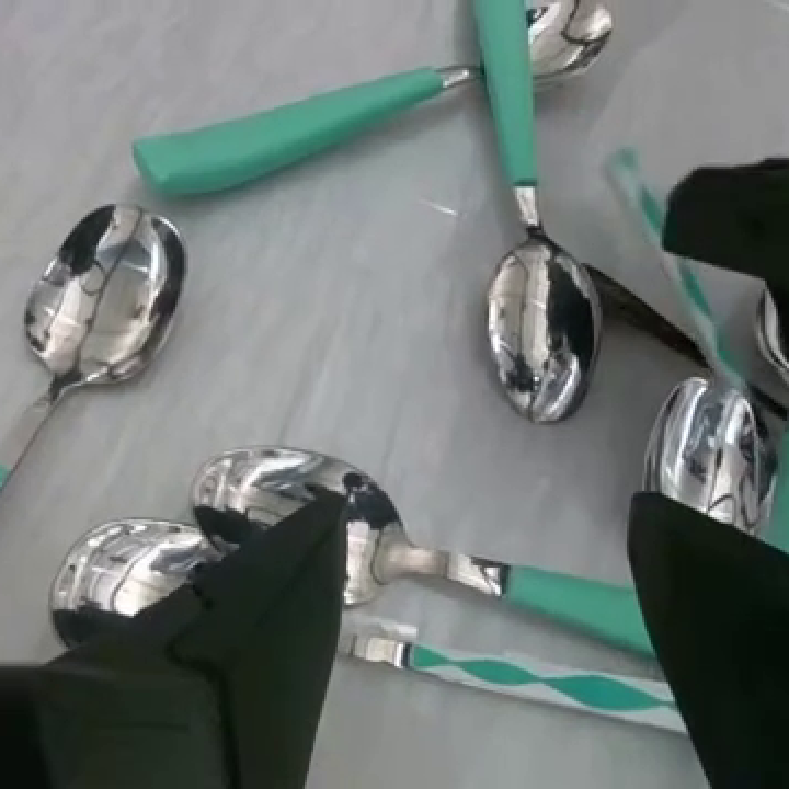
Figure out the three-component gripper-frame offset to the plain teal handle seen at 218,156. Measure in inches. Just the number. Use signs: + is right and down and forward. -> -2.8, -1.9, 5.1
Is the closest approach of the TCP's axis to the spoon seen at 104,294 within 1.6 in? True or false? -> False.
